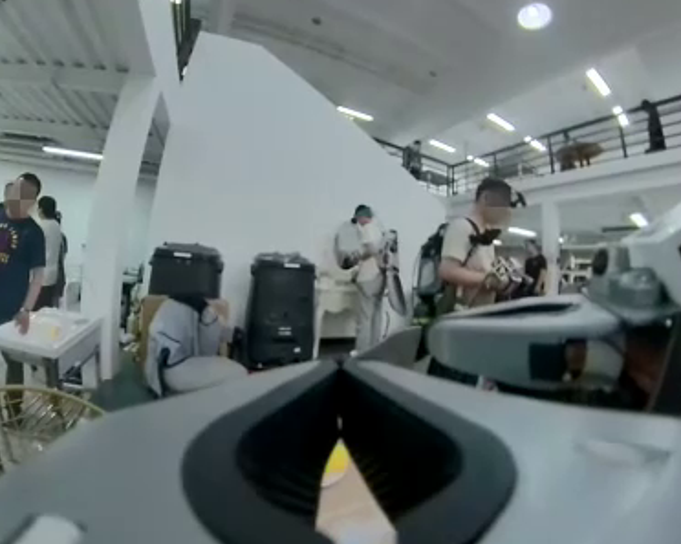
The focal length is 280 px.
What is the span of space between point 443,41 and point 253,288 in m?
6.537

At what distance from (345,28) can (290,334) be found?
248.70 inches

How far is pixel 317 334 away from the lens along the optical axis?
9.248ft

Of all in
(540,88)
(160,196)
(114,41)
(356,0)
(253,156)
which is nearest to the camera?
(114,41)

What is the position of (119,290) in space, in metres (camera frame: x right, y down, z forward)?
(-1.662, 0.192, 1.771)

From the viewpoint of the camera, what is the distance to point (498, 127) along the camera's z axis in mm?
7363

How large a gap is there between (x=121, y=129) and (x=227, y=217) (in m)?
1.399

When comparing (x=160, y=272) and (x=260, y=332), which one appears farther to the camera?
(x=260, y=332)

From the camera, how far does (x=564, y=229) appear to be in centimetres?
488.7

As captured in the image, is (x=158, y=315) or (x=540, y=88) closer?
(x=158, y=315)

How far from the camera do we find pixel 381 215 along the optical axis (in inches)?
148.51

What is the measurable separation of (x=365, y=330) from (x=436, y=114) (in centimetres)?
752.1

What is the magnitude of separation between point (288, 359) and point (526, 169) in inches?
241.13

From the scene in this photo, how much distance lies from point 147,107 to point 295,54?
5.738 meters

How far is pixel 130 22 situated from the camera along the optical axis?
3.246 ft

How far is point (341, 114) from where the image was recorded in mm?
3385

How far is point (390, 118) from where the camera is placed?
26.638 feet

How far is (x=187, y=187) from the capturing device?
257.3 centimetres

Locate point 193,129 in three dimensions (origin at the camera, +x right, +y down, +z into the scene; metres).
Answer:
(-1.629, -1.529, 2.533)

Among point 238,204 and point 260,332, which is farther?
point 238,204

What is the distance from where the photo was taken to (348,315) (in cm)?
332.9

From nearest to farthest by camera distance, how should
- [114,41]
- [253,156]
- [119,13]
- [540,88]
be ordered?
[119,13]
[114,41]
[253,156]
[540,88]

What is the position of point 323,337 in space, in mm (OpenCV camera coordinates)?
(-206, 798, 3323)
